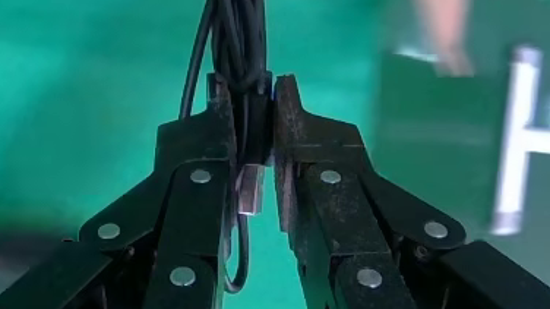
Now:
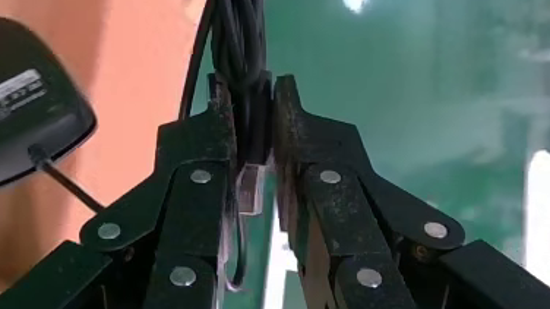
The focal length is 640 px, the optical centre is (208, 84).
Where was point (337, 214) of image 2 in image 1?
on the gripper
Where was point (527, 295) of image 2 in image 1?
on the gripper
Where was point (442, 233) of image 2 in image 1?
on the gripper
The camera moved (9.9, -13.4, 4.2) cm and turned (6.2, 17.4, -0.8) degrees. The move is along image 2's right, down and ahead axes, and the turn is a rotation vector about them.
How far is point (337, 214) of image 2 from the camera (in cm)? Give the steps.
Match in image 1: it moves with the camera, so can't triangulate
Depth by eye ≈ 10.2 cm
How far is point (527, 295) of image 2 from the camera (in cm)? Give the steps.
Match in image 1: it moves with the camera, so can't triangulate
Depth by eye ≈ 8.7 cm
